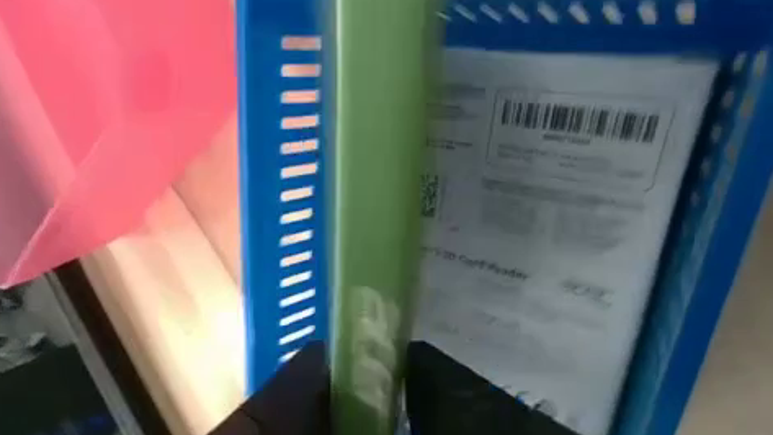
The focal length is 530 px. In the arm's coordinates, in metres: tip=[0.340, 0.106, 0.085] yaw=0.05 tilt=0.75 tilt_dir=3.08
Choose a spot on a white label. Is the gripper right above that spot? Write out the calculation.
White label: pixel (545, 218)
Going straight down, the gripper lands at: (510, 289)
Gap right in the image: about 0.007 m
Gap up in the image: about 0.023 m
Image right, in the arm's axes = (cos(yaw), sin(yaw)) = (cos(0.05), sin(0.05)) = (0.999, 0.050)
Image up, in the arm's axes = (-sin(yaw), cos(yaw)) = (-0.050, 0.999)
Move = gap right * image right + gap up * image up = 0.007 * (0.999, 0.050) + 0.023 * (-0.050, 0.999) = (0.006, 0.023) m
Target = tip + move = (0.340, 0.106) + (0.006, 0.023) = (0.346, 0.129) m
Distance to move = sqrt(0.006^2 + 0.023^2) = 0.024 m
Lined up (within 0.02 m)? 0.024 >= 0.02, so no
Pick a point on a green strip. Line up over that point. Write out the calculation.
Green strip: pixel (370, 218)
Going straight down, the gripper lands at: (510, 289)
Gap right in the image: about 0.016 m, ignoring height (the point only appears left of the landing spot because of the viewpoint)
Gap up in the image: about 0.035 m
Image right, in the arm's axes = (cos(yaw), sin(yaw)) = (cos(0.05), sin(0.05)) = (0.999, 0.050)
Image up, in the arm's axes = (-sin(yaw), cos(yaw)) = (-0.050, 0.999)
Move = gap right * image right + gap up * image up = 0.016 * (0.999, 0.050) + 0.035 * (-0.050, 0.999) = (0.014, 0.036) m
Target = tip + move = (0.340, 0.106) + (0.014, 0.036) = (0.354, 0.142) m
Distance to move = sqrt(0.014^2 + 0.036^2) = 0.039 m
Lined up already (within 0.02 m)? 0.039 >= 0.02, so no
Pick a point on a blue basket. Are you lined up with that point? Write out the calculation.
Blue basket: pixel (283, 185)
Going straight down, the gripper lands at: (510, 289)
Gap right in the image: about -0.050 m
Gap up in the image: about 0.031 m
Image right, in the arm's axes = (cos(yaw), sin(yaw)) = (cos(0.05), sin(0.05)) = (0.999, 0.050)
Image up, in the arm's axes = (-sin(yaw), cos(yaw)) = (-0.050, 0.999)
Move = gap right * image right + gap up * image up = -0.050 * (0.999, 0.050) + 0.031 * (-0.050, 0.999) = (-0.052, 0.028) m
Target = tip + move = (0.340, 0.106) + (-0.052, 0.028) = (0.288, 0.134) m
Distance to move = sqrt((-0.052)^2 + 0.028^2) = 0.059 m
Lined up (within 0.02 m)? 0.059 >= 0.02, so no
